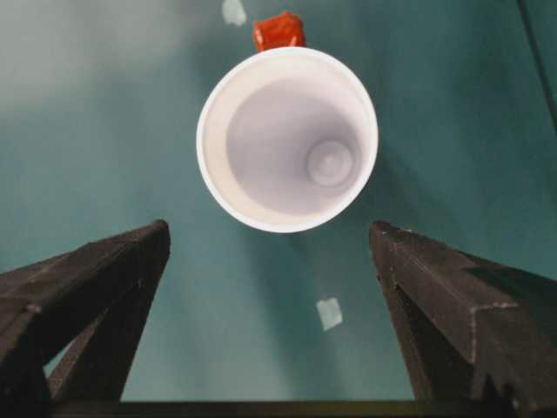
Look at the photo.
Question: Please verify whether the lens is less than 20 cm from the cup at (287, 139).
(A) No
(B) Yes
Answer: (A)

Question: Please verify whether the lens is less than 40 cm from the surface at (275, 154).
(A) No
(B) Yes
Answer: (B)

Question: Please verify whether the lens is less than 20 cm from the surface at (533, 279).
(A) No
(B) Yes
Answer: (B)

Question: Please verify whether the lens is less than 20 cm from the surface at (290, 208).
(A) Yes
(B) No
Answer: (B)

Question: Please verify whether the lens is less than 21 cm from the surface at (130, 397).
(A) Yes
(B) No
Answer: (B)

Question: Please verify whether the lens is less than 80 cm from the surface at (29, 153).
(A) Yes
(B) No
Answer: (A)

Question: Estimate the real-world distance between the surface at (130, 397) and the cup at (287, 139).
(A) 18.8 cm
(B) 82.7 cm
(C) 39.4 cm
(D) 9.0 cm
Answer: (A)

